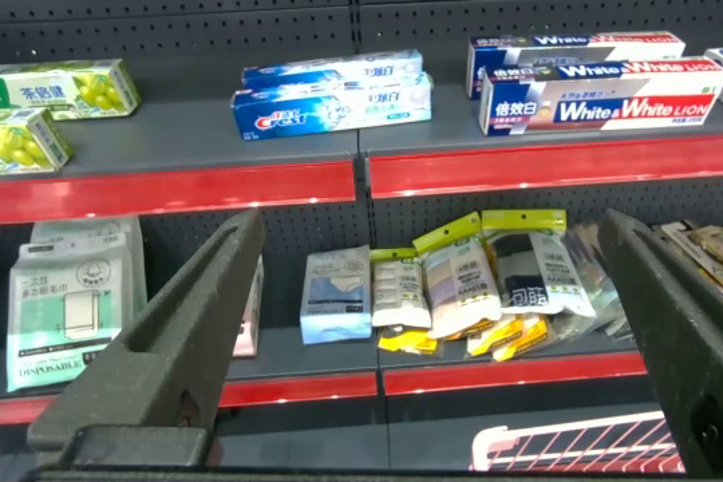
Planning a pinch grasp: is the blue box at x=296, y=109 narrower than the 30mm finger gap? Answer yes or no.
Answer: No
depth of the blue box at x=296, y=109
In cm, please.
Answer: About 43.6cm.
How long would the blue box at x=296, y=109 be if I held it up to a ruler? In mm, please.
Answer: Looks like 194mm.
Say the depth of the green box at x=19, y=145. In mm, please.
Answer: Looks like 395mm.
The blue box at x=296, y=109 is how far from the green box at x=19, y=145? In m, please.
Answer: Just about 0.245m.
